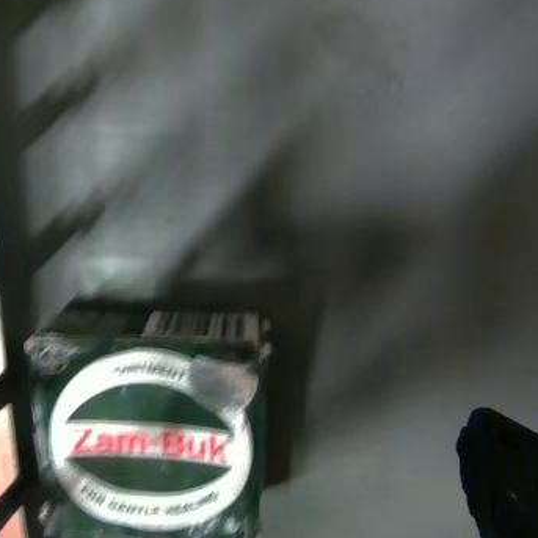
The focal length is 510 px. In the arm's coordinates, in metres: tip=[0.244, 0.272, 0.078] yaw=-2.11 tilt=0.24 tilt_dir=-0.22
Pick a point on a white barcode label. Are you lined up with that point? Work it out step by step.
White barcode label: at (168, 323)
Going straight down, the gripper lands at: (216, 364)
Gap right in the picture ≈ -0.014 m
Gap up in the picture ≈ 0.004 m
Picture right, in the arm's axes = (cos(yaw), sin(yaw)) = (cos(-2.11), sin(-2.11)) = (-0.513, -0.858)
Picture up, in the arm's axes = (-sin(yaw), cos(yaw)) = (0.858, -0.513)
Move = gap right × picture right + gap up × picture up = -0.014 × (-0.513, -0.858) + 0.004 × (0.858, -0.513) = (0.011, 0.010) m
New position = tip + move = (0.244, 0.272) + (0.011, 0.010) = (0.255, 0.282) m
Distance to move = √(0.011² + 0.010²) = 0.015 m
Lined up (within 0.02 m)? 0.015 < 0.02, so yes
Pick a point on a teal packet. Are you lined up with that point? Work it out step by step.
Teal packet: at (148, 375)
Going straight down, the gripper lands at: (216, 364)
Gap right in the picture ≈ -0.017 m
Gap up in the picture ≈ -0.004 m
Picture right, in the arm's axes = (cos(yaw), sin(yaw)) = (cos(-2.11), sin(-2.11)) = (-0.513, -0.858)
Picture up, in the arm's axes = (-sin(yaw), cos(yaw)) = (0.858, -0.513)
Move = gap right × picture right + gap up × picture up = -0.017 × (-0.513, -0.858) + (-0.004) × (0.858, -0.513) = (0.005, 0.017) m
New position = tip + move = (0.244, 0.272) + (0.005, 0.017) = (0.249, 0.289) m
Distance to move = √(0.005² + 0.017²) = 0.018 m
Lined up (within 0.02 m)? 0.018 < 0.02, so yes
